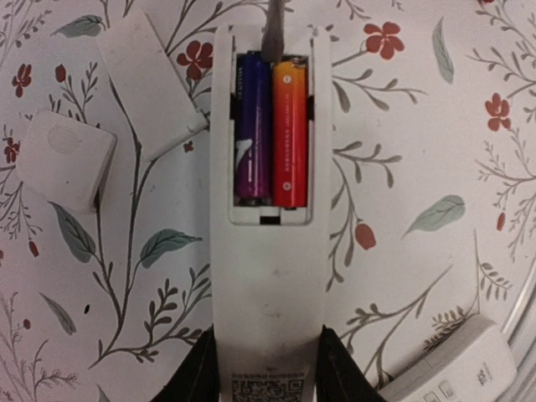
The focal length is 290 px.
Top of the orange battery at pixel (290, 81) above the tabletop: 0.8 in
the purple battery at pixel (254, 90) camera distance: 3.1 in
